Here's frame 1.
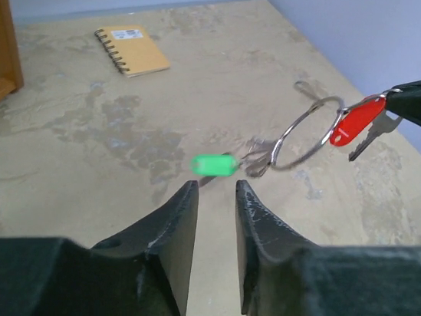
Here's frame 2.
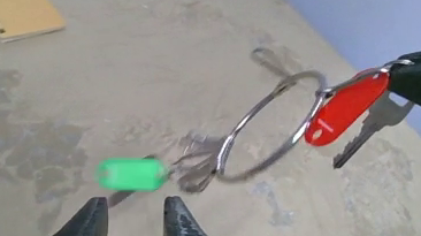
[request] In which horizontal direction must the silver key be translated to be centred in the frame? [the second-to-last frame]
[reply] left
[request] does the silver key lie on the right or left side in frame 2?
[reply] right
